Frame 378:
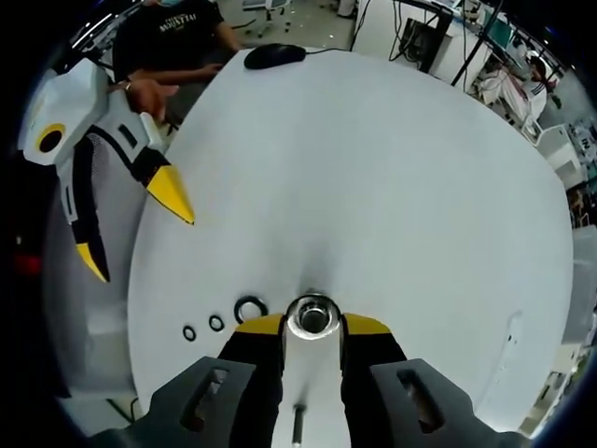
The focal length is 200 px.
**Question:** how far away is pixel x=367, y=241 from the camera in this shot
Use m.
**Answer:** roughly 0.187 metres

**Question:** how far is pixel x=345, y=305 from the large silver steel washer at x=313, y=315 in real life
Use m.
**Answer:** roughly 0.067 metres

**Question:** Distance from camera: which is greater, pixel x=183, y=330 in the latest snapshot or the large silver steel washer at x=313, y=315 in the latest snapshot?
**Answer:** pixel x=183, y=330 in the latest snapshot

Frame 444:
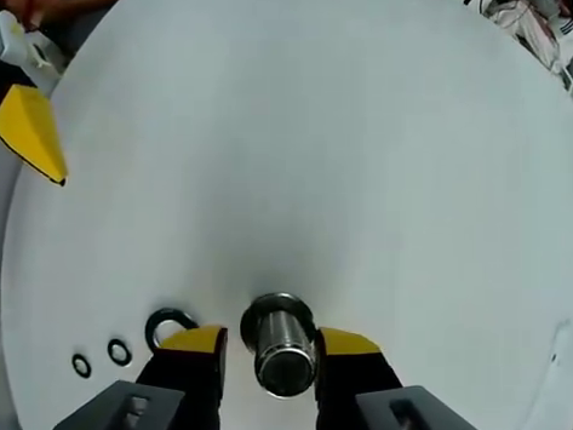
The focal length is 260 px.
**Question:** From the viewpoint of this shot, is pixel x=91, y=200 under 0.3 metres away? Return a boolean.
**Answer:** true

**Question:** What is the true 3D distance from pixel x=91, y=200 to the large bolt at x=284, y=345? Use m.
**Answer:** roughly 0.149 metres

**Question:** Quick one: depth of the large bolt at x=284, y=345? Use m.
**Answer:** roughly 0.068 metres

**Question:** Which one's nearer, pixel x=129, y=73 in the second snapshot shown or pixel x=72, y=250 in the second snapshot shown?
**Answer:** pixel x=72, y=250 in the second snapshot shown

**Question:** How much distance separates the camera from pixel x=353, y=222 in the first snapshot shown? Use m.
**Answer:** roughly 0.191 metres

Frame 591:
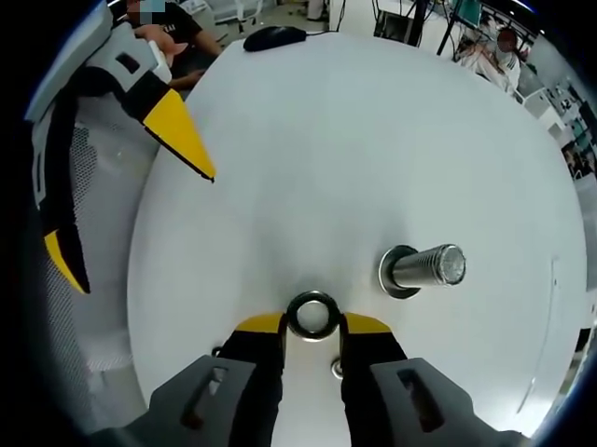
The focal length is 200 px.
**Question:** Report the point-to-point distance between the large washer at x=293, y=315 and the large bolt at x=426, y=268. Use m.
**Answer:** roughly 0.083 metres

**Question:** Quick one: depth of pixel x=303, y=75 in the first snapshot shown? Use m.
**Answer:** roughly 0.244 metres

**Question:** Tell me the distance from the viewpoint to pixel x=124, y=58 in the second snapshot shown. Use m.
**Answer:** roughly 0.154 metres

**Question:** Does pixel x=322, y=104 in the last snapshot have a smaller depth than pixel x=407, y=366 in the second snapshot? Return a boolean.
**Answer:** false

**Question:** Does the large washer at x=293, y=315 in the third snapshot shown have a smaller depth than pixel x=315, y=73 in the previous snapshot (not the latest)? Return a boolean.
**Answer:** true

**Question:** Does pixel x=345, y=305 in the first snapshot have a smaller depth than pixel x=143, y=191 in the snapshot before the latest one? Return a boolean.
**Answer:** false

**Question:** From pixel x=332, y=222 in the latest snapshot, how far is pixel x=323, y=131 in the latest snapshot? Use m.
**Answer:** roughly 0.083 metres

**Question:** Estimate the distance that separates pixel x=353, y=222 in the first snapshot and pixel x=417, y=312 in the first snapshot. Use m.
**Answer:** roughly 0.118 metres

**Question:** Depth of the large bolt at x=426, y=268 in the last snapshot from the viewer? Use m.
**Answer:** roughly 0.075 metres

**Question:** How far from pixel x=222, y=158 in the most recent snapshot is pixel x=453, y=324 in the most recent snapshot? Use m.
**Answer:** roughly 0.242 metres

